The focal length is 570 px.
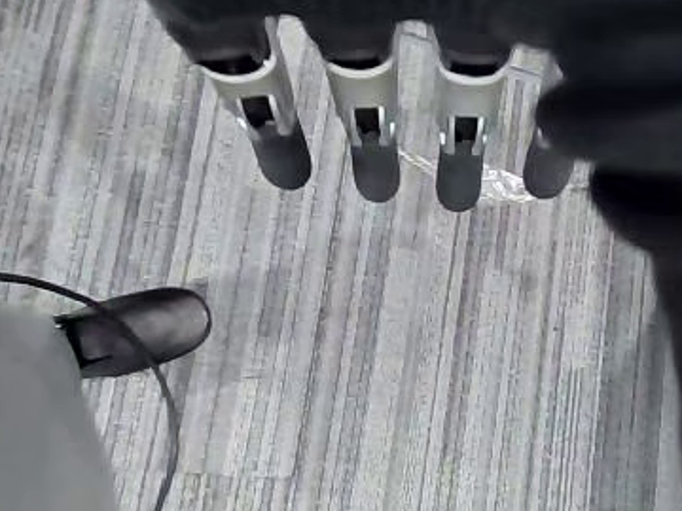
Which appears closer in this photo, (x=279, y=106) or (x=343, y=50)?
(x=343, y=50)

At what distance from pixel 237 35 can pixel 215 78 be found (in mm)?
20

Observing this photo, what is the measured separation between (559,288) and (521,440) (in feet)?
0.60

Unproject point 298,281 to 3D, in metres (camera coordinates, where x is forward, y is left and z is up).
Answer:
(0.614, 0.042, -0.027)

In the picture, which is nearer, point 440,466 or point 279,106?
point 279,106

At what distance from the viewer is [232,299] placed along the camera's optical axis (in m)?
0.60

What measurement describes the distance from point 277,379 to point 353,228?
178 millimetres

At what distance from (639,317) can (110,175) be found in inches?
23.78

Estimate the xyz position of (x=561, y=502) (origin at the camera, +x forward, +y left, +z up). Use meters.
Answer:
(0.614, -0.254, -0.287)

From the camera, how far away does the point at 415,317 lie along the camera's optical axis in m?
0.62

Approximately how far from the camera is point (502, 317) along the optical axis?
25.04 inches

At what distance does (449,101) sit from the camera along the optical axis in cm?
15.1

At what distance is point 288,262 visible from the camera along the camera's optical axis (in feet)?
2.02

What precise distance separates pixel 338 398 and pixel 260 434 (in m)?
0.08

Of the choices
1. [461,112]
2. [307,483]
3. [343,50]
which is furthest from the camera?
[307,483]

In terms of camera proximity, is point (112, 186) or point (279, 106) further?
point (112, 186)

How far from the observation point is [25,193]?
1.937 feet

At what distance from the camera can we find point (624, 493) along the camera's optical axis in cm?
62.2

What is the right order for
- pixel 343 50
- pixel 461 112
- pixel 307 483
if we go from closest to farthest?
pixel 343 50 → pixel 461 112 → pixel 307 483

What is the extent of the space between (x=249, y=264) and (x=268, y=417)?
157 mm

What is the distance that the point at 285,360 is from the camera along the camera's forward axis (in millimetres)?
604

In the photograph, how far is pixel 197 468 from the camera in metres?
0.58

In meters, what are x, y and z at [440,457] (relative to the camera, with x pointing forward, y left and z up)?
(0.608, -0.108, -0.222)
